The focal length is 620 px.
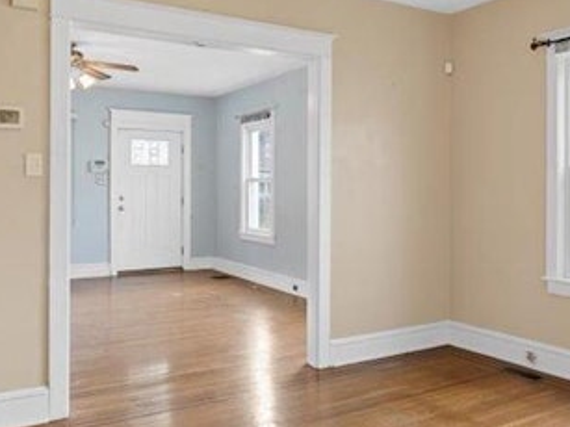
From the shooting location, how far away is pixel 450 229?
16.5 feet

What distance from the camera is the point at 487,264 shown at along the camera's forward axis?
15.3 feet

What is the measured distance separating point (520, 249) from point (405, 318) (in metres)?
1.09

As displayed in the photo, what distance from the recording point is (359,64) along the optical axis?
461 centimetres

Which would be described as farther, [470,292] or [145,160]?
[145,160]

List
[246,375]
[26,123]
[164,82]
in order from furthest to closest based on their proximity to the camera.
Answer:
[164,82], [246,375], [26,123]

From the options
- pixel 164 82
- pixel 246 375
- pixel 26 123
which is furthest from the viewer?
pixel 164 82

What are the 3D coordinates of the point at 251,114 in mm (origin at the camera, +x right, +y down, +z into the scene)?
(-416, -1359, 8495)

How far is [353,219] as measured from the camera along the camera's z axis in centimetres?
467

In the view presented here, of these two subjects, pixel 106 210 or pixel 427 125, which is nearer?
pixel 427 125

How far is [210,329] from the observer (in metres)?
5.88

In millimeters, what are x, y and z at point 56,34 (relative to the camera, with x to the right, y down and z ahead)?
(-1248, -1011, 3660)

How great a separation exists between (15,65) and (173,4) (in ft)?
3.18

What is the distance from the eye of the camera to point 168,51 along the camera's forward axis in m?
6.54

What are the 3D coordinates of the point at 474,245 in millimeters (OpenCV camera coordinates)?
(1530, 265, 4802)

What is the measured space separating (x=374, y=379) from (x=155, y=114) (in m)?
6.35

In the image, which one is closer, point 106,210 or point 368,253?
point 368,253

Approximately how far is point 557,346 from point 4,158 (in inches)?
142

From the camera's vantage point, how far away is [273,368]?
15.0 ft

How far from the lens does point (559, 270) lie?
4.04 meters

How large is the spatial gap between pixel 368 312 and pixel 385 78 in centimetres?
182

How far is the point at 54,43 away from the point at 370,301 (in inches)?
108

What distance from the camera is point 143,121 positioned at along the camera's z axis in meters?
9.40
